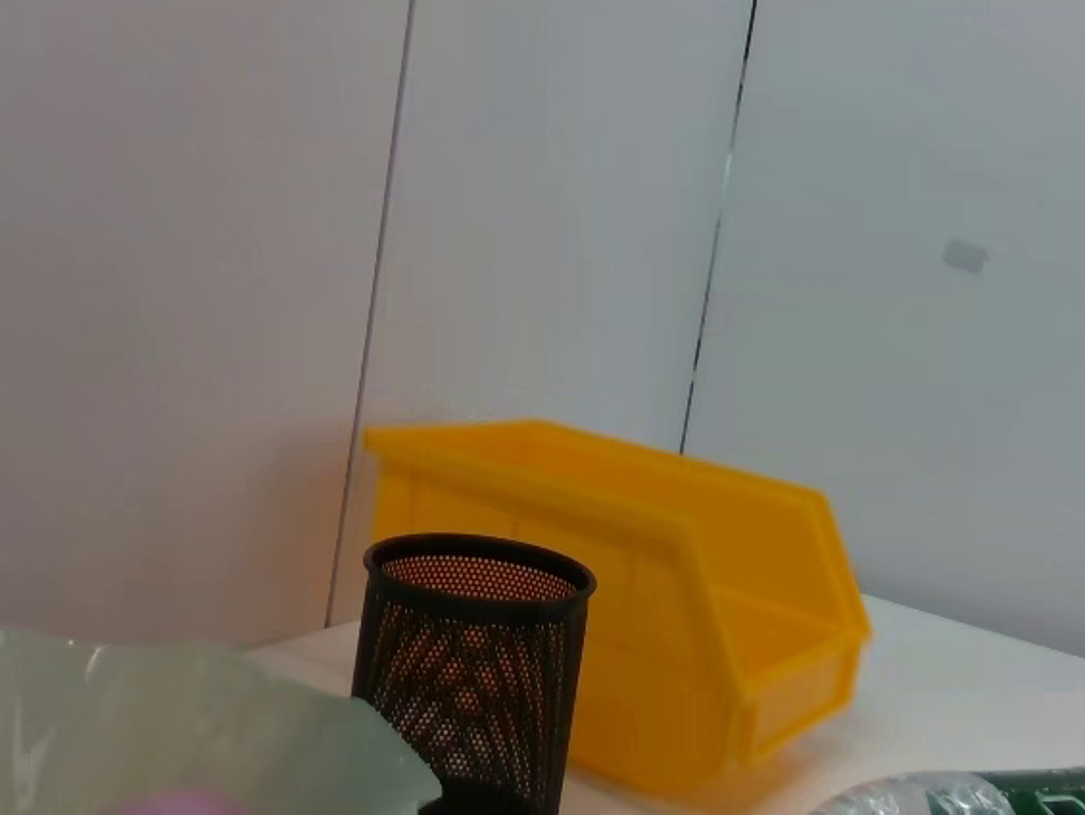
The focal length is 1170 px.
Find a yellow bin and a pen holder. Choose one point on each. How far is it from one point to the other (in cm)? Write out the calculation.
Yellow bin: pixel (653, 602), depth ≈ 47.4 cm
Pen holder: pixel (473, 660), depth ≈ 38.3 cm
Gap in the image plane ≈ 6.3 cm
Depth gap = 47.4 - 38.3 = 9.1 cm
Total distance = sqrt(gap in the image plane^2 + depth gap^2) = sqrt(6.3^2 + 9.1^2) = 11.1 cm
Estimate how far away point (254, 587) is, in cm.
57.8
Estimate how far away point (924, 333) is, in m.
0.892
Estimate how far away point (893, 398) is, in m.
0.902
